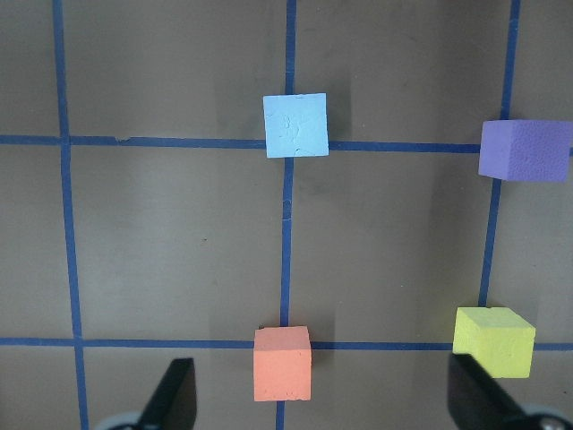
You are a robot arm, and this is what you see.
**Question:** how wide the orange block is? I need it in mm. Tell me briefly.
**Answer:** A gripper closing on the orange block needs an opening of about 61 mm.

